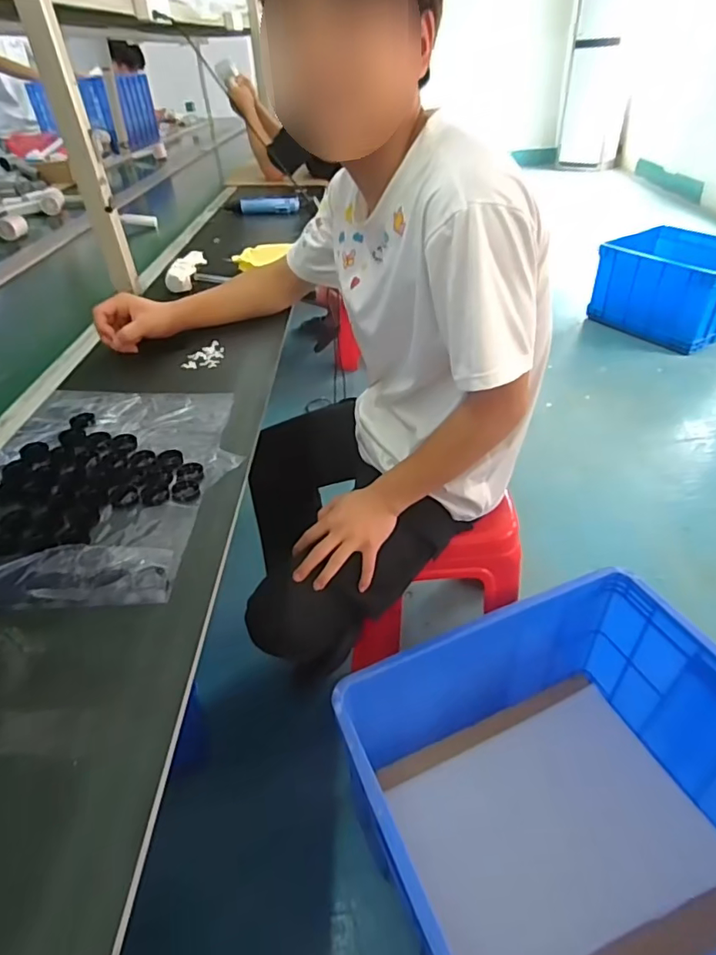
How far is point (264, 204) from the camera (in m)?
1.522
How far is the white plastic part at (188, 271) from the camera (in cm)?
106.1
